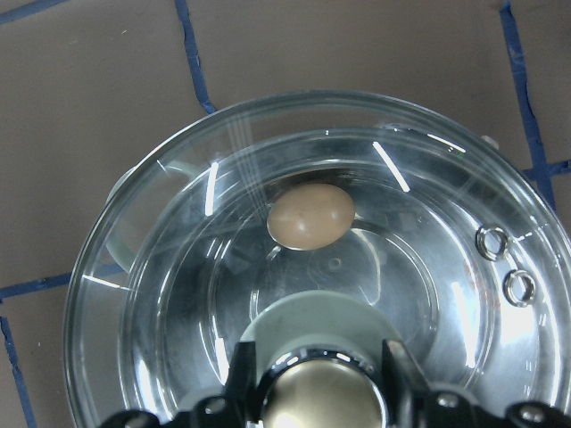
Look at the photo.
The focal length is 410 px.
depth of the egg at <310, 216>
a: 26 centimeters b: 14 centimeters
a: 26 centimeters
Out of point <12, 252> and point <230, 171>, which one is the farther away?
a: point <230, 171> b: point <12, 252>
b: point <12, 252>
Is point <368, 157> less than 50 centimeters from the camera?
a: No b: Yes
b: Yes
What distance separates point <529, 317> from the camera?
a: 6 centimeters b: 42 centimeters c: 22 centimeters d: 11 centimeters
c: 22 centimeters
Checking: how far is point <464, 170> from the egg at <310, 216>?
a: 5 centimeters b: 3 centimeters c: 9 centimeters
c: 9 centimeters
